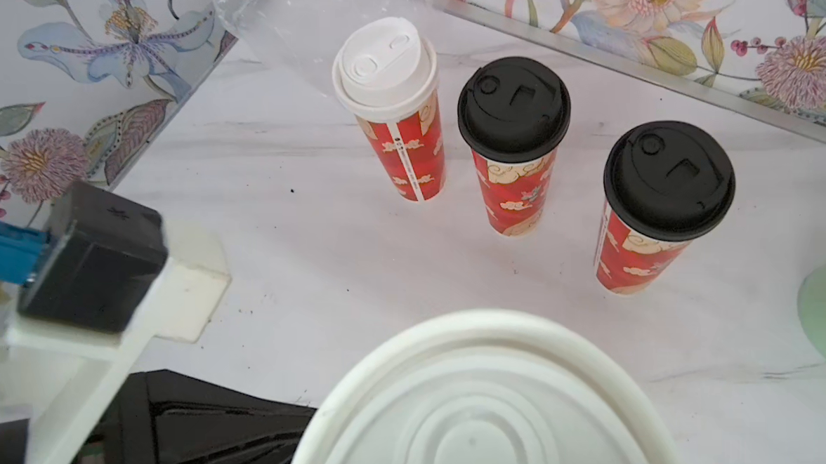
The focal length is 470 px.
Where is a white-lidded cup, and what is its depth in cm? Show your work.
Location: (383, 74)
Edge pixels: (364, 132), (437, 86)
Span in pixels = √((437 - 364)² + (132 - 86)²) = 86 px
Real span ≈ 7.3 cm
Depth = focal length × real span / span in pixels = 470 × 7.3 / 86 = 39.9 cm
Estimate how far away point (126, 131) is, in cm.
63.4
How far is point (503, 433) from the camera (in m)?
0.092
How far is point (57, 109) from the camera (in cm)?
55.7
